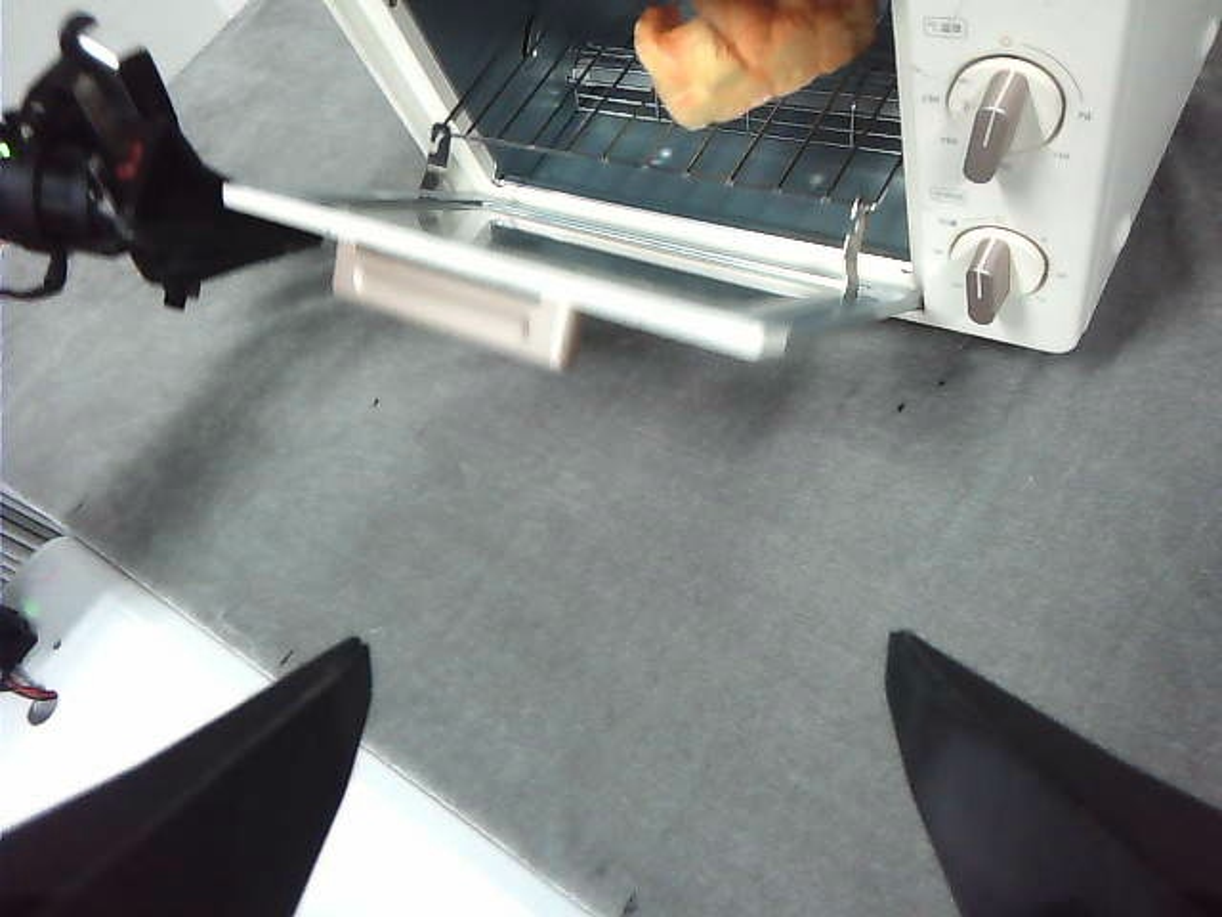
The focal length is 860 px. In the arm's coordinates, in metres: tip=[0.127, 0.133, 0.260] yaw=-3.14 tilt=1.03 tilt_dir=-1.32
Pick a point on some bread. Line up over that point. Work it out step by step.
Bread: pixel (755, 46)
Going straight down, the gripper lands at: (872, 903)
Offset right in the image ~ 0.020 m, ignoring height (the point only appears left of the landing spot because of the viewpoint)
Offset up in the image ~ 0.255 m
Image right, in the arm's axes = (cos(yaw), sin(yaw)) = (cos(-3.14), sin(-3.14)) = (-1.000, -0.002)
Image up, in the arm's axes = (-sin(yaw), cos(yaw)) = (0.002, -1.000)
Move = offset right * image right + offset up * image up = 0.020 * (-1.000, -0.002) + 0.255 * (0.002, -1.000) = (-0.019, -0.255) m
New position = tip + move = (0.127, 0.133) + (-0.019, -0.255) = (0.108, -0.122) m
Distance to move = sqrt((-0.019)**2 + (-0.255)**2) = 0.256 m
Lined up already (within 0.02 m)? 0.256 >= 0.02, so no
